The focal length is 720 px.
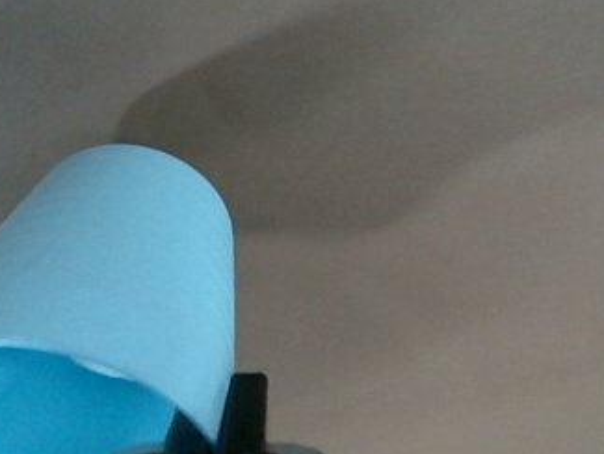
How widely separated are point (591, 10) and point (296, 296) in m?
0.140

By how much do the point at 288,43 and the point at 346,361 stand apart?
138 mm

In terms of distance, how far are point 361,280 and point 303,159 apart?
0.057 meters

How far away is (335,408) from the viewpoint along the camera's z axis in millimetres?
309

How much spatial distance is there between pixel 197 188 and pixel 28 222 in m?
0.055

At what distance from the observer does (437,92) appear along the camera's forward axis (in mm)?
218

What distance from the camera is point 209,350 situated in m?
0.144

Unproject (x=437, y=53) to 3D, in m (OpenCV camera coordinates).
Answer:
(0.040, -0.051, 0.210)

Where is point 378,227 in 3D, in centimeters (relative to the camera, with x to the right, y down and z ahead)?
(2.6, 0.0, 25.1)

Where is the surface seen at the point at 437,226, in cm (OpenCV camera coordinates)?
(4.6, -0.1, 25.0)

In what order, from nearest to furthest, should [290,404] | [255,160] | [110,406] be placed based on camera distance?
[110,406]
[255,160]
[290,404]

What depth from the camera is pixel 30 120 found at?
221 mm

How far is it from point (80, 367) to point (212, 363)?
0.067 metres

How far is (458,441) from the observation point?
12.77 inches

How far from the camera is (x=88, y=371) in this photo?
0.195 meters

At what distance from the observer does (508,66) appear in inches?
8.36

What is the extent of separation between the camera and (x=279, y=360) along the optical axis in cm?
29.0

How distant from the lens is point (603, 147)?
0.756 feet

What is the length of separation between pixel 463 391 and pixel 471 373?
11mm

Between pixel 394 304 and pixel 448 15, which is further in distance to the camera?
pixel 394 304

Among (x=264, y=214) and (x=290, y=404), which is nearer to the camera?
(x=264, y=214)

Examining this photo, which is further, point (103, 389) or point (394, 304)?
point (394, 304)

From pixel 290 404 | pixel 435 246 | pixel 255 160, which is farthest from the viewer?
pixel 290 404
